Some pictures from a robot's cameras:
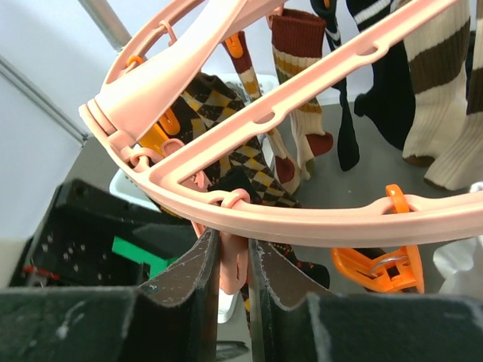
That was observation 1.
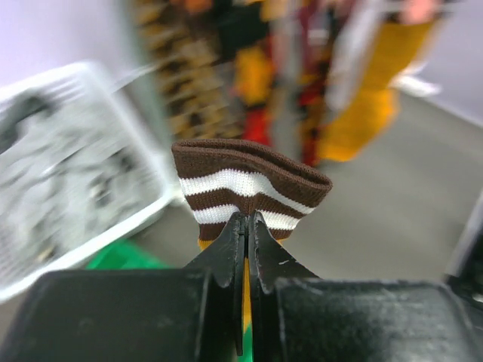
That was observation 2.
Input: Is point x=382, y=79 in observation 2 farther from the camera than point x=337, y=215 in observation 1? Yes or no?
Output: yes
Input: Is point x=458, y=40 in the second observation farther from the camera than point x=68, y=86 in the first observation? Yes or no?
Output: no
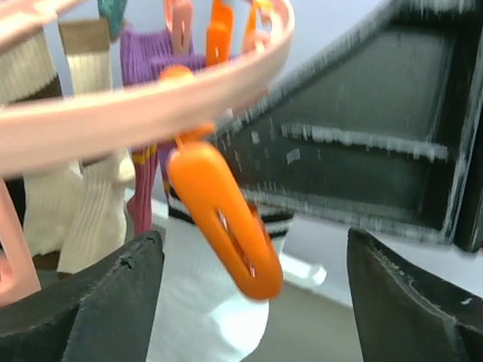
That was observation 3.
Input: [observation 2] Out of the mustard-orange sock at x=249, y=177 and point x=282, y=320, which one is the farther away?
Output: mustard-orange sock at x=249, y=177
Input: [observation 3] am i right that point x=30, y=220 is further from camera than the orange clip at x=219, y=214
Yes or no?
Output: yes
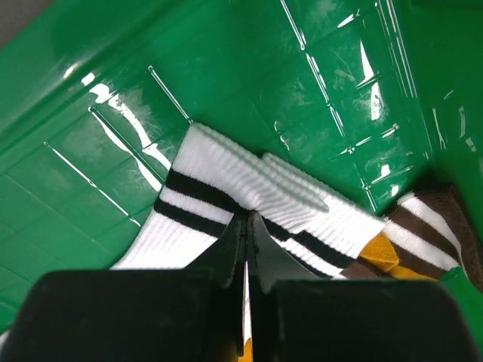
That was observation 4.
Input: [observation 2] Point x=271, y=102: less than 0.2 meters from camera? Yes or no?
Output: no
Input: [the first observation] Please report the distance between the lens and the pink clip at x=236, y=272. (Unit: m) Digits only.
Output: 0.139
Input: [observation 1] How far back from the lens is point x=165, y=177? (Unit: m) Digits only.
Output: 0.137
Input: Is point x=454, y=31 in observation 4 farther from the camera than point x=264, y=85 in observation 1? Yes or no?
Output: no
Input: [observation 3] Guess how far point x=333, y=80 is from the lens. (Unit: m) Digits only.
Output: 0.116
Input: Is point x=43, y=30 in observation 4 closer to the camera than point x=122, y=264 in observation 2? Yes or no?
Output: yes
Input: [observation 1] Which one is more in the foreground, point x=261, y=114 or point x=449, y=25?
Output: point x=261, y=114
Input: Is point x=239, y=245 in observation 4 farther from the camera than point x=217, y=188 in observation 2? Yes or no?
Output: no
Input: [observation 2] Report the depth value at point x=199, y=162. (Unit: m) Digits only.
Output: 0.125
